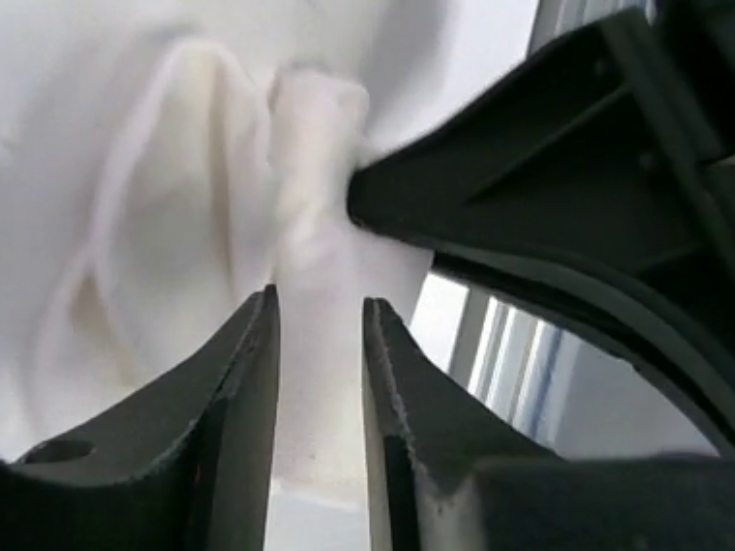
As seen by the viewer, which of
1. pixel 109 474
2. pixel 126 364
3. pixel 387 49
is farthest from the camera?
pixel 387 49

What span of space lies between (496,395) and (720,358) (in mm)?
202

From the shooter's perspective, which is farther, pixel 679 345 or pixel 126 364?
pixel 126 364

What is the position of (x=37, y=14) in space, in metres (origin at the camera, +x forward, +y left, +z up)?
(0.145, 0.065, 0.052)

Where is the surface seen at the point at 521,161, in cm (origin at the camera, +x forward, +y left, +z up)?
(17.3, -3.5, 2.6)

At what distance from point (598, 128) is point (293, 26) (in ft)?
0.272

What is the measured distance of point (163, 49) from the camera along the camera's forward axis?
0.168 meters

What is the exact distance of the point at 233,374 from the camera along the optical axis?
10.3 cm

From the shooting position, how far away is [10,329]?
0.159m

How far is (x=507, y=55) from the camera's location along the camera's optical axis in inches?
10.74

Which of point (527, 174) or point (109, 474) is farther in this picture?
point (527, 174)

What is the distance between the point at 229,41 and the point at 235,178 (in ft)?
0.113

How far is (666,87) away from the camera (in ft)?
0.498

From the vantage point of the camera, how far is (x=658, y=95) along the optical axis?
0.152 meters

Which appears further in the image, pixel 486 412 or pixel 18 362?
pixel 18 362

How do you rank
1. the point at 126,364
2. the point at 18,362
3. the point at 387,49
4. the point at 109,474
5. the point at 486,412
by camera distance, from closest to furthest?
the point at 109,474, the point at 486,412, the point at 18,362, the point at 126,364, the point at 387,49

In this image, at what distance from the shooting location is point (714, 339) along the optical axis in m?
0.131

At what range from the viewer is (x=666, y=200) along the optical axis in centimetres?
15.2

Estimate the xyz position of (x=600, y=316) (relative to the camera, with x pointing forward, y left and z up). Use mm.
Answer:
(176, -54, -9)

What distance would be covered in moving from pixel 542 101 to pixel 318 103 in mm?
59

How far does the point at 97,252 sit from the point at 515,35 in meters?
0.177

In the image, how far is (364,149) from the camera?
8.16 inches

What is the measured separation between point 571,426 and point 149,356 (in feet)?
0.854
